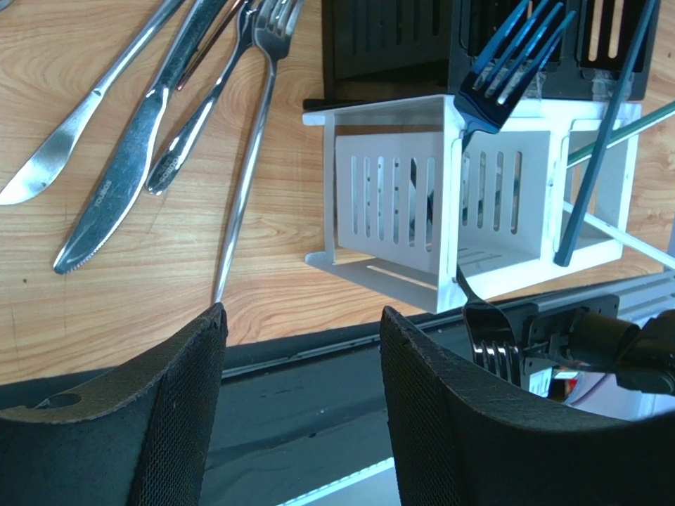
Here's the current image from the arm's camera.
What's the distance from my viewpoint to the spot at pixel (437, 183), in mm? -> 232 mm.
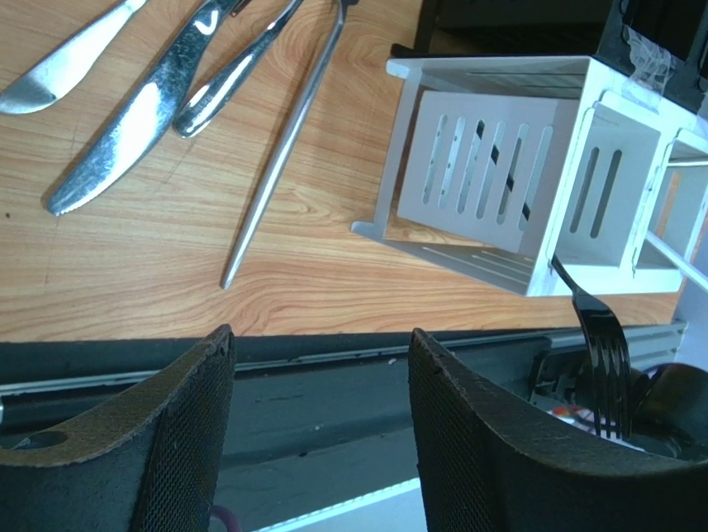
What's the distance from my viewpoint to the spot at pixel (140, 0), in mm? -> 228 mm.
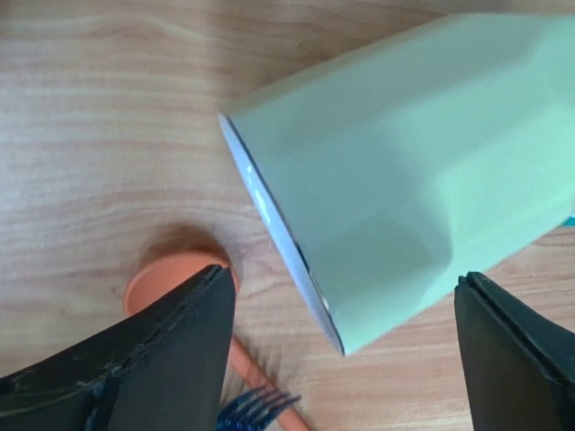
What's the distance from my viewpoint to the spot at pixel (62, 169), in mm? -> 209 mm.
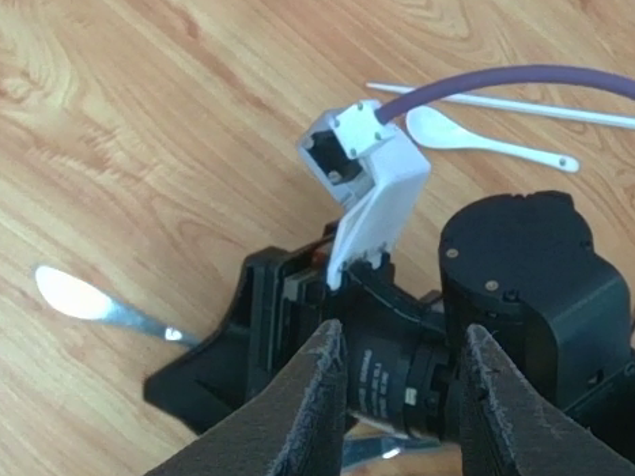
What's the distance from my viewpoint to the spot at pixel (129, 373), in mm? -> 485 mm.
